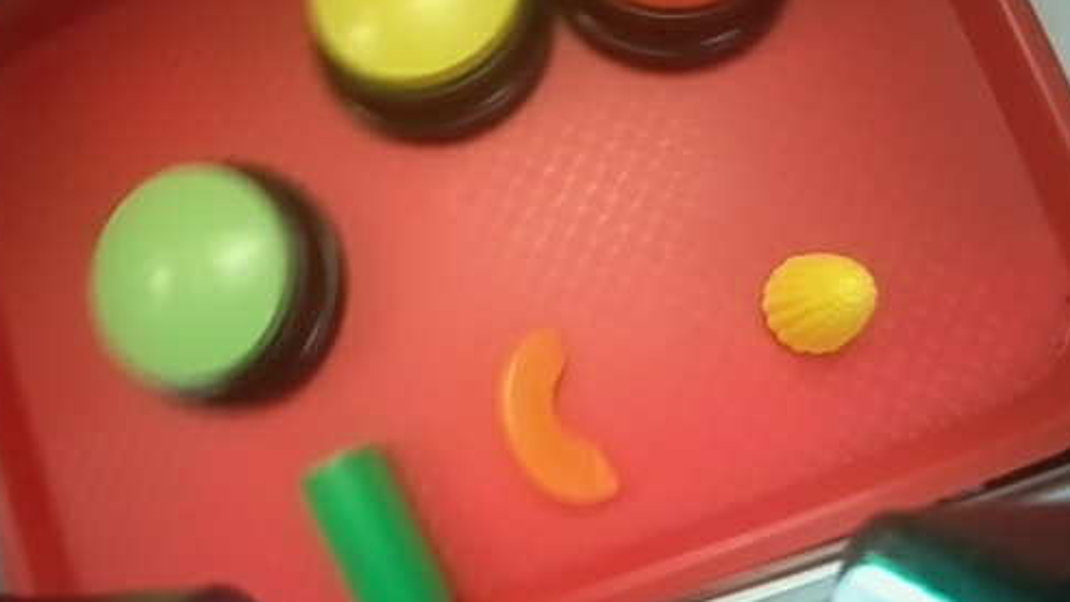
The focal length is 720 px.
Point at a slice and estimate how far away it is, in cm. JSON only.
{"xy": [551, 416], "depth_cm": 23.6}
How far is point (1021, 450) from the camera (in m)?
0.220
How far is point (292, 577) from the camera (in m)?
0.247
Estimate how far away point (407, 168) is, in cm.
25.5
